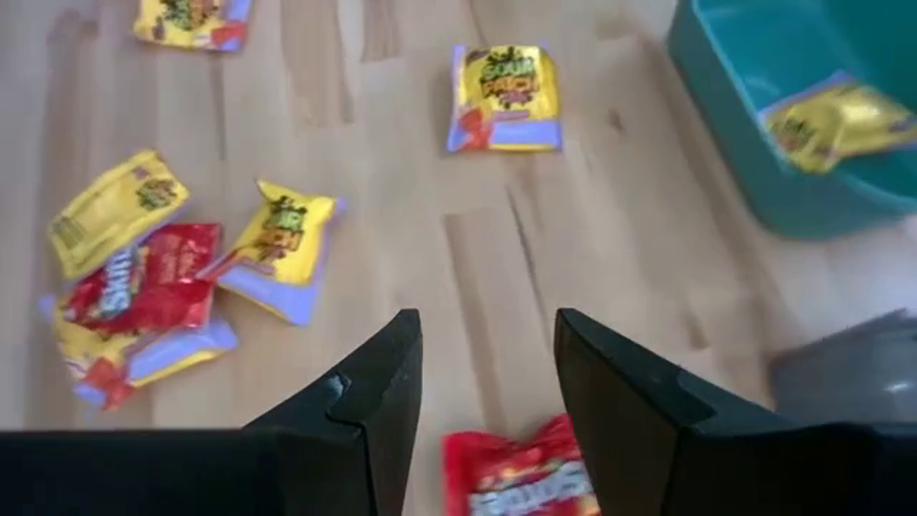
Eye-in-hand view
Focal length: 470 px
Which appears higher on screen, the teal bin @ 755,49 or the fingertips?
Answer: The teal bin @ 755,49 is higher in the image.
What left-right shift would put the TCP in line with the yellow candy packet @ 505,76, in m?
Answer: 0.021 m to the right or so.
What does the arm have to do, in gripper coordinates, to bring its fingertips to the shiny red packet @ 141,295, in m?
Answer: Shift 0.179 m to the left, 0.051 m down and 0.127 m forward.
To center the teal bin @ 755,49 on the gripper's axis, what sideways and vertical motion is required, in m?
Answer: The in-plane displacement from the gripper axis to the teal bin @ 755,49 amounts to 0.198 m to the right and 0.077 m up.
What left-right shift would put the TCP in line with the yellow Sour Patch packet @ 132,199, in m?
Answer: 0.207 m to the left or so.
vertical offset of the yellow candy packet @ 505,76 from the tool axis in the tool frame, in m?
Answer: Move the gripper 0.058 m up.
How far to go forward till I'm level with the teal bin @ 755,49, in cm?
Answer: 25.6 cm in the pointing direction.
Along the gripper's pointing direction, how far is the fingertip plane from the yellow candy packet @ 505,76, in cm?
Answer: It's 22.5 cm.
